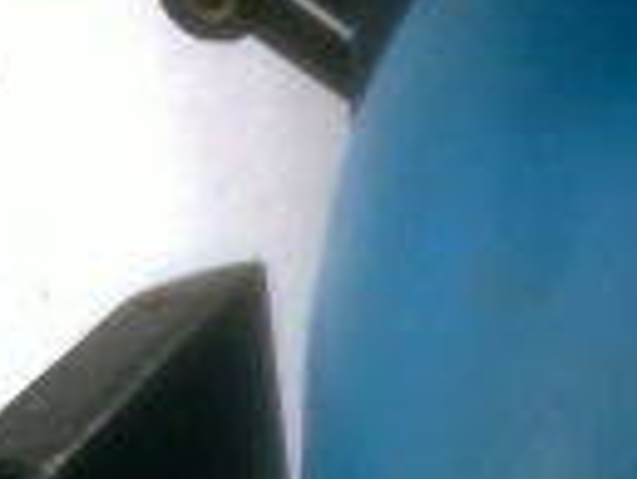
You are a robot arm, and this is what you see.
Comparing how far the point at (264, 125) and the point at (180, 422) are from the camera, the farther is the point at (264, 125).
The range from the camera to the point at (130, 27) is 0.25 metres.
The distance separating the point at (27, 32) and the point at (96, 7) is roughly 0.02 metres.
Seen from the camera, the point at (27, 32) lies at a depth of 0.26 metres.
